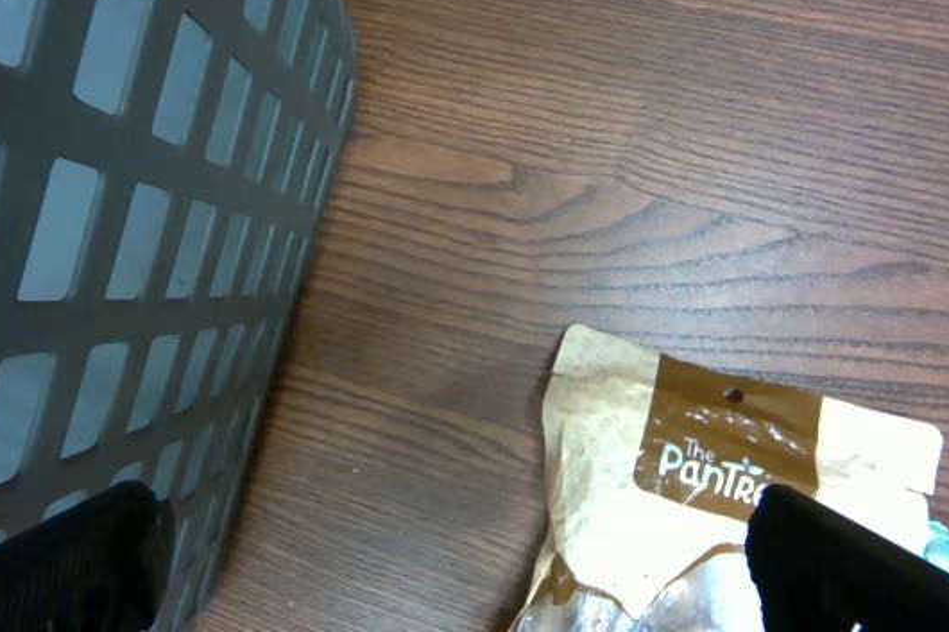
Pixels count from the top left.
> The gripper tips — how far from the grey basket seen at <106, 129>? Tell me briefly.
Approximately 9.5 cm.
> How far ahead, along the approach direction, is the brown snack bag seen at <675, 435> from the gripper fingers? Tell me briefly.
Looks like 12.4 cm.
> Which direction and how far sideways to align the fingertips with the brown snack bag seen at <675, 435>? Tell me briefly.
Close to 9.9 cm to the right.
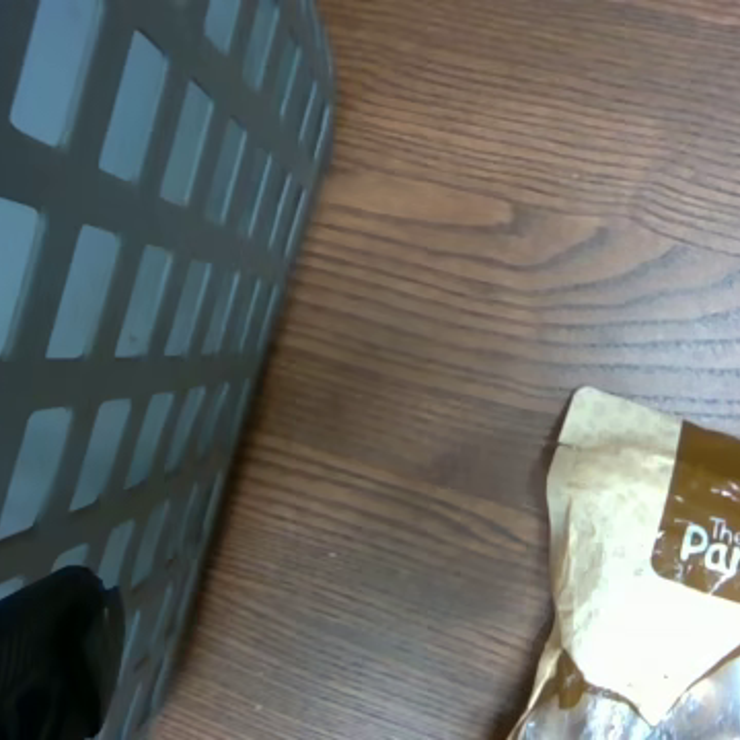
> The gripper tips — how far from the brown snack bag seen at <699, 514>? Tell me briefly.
Approximately 17.7 cm.
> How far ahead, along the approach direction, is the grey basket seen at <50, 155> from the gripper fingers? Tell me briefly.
Looks like 4.5 cm.
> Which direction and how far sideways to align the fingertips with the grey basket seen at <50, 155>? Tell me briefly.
Close to 6.3 cm to the left.
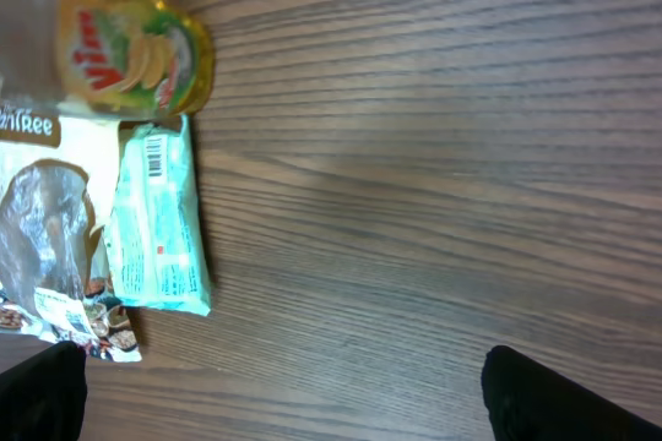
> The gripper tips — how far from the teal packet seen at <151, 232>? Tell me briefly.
Approximately 18.9 cm.
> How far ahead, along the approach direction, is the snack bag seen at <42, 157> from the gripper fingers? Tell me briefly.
Looks like 18.1 cm.
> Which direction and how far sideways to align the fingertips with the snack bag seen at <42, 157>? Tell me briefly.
Close to 16.7 cm to the left.
